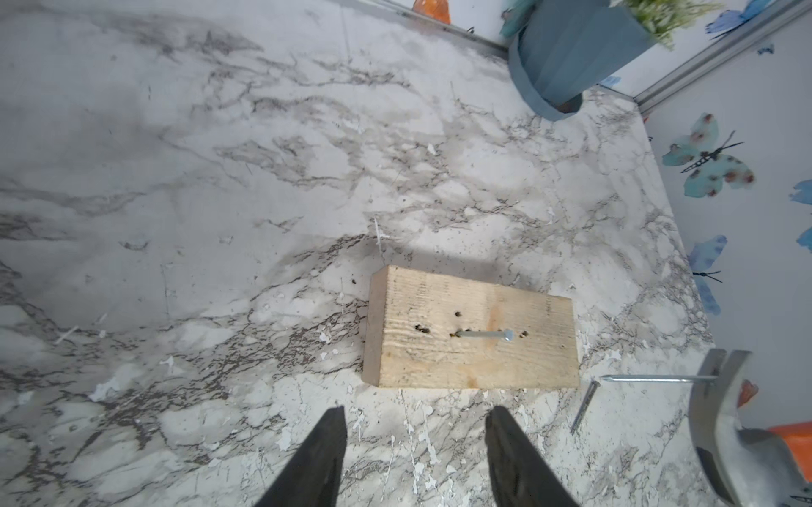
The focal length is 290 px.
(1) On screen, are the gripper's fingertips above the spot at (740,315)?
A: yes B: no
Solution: B
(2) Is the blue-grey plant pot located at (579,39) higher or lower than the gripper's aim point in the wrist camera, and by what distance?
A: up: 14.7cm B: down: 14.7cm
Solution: A
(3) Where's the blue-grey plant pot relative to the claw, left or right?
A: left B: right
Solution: B
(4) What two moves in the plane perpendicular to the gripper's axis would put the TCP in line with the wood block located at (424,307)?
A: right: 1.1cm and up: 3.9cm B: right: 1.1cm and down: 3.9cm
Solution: B
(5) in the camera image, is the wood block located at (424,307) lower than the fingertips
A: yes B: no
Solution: B
